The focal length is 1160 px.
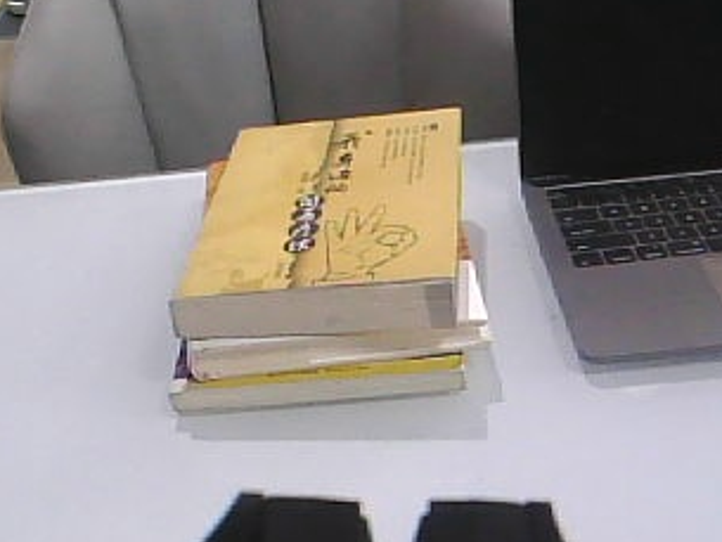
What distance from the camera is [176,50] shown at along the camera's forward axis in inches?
42.91

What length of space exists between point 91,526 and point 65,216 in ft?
1.088

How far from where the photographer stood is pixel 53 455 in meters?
0.590

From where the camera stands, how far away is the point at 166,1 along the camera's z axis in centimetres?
108.1

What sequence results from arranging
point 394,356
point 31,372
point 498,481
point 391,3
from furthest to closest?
point 391,3 → point 31,372 → point 394,356 → point 498,481

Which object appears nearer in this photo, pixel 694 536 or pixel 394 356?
pixel 694 536

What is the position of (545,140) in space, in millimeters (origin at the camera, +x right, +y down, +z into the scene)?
(123, -86, 772)

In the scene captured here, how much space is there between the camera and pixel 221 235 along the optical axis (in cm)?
64.1

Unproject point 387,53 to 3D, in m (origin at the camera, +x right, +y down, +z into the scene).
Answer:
(0.025, -0.204, 1.097)

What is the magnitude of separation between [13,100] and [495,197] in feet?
1.465

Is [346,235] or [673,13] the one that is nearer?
[346,235]

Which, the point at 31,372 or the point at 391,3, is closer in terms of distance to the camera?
the point at 31,372

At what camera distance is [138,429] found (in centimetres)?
60.3

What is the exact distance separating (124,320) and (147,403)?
0.090 m

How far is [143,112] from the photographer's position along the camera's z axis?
1.088 m

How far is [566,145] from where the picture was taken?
2.537 ft

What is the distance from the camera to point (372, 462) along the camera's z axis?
560 millimetres

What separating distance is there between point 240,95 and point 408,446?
2.041ft

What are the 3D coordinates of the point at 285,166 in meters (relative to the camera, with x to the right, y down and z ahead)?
(-0.046, -0.063, 0.710)

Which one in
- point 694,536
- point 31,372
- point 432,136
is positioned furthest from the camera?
point 432,136

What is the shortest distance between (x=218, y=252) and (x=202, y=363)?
63mm

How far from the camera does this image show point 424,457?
1.836 feet

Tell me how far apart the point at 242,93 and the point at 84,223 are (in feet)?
1.144
